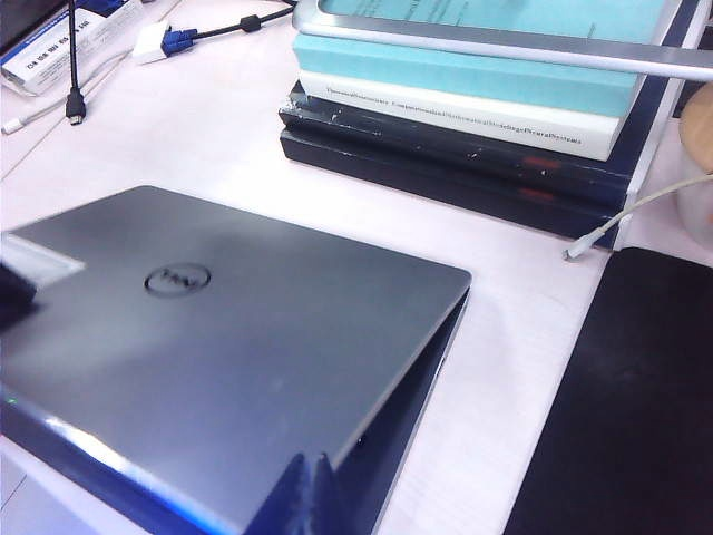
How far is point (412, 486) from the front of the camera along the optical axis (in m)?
0.301

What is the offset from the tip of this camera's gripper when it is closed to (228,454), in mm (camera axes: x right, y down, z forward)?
(-47, 41, 116)

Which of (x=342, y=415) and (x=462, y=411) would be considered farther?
(x=462, y=411)

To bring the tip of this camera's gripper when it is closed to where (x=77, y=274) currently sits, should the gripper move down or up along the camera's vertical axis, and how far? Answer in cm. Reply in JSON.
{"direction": "up", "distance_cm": 3.1}

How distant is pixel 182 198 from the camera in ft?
1.488

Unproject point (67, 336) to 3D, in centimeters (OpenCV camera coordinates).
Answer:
(-15.9, 3.8, 27.4)

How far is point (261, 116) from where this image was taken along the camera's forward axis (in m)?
0.519

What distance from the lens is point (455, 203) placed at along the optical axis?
0.401m

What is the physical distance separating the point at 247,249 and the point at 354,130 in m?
0.130

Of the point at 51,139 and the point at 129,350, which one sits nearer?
the point at 129,350

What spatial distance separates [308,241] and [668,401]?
0.841 ft

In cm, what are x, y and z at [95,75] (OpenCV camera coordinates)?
(-33.6, -23.9, 63.9)

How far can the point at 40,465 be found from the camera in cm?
35.7

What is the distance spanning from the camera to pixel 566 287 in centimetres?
34.5

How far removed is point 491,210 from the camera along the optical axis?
1.262 feet

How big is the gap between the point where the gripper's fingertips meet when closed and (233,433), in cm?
13.9

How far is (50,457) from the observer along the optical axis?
35.4 cm

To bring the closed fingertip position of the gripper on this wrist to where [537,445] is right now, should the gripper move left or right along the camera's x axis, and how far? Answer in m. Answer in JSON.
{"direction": "right", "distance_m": 0.110}

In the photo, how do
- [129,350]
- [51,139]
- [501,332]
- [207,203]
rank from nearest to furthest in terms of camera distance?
[129,350] → [501,332] → [207,203] → [51,139]

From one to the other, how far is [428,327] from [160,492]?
0.160m

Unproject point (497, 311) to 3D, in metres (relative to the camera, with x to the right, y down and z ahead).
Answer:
(0.092, 0.031, 0.347)

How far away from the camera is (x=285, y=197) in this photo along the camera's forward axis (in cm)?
45.0

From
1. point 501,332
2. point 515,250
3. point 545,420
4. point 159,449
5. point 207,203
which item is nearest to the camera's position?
point 159,449

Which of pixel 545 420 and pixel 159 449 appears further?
pixel 545 420

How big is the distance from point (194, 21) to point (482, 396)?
592 mm

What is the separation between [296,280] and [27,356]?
15.2 cm

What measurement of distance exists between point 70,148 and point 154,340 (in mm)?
401
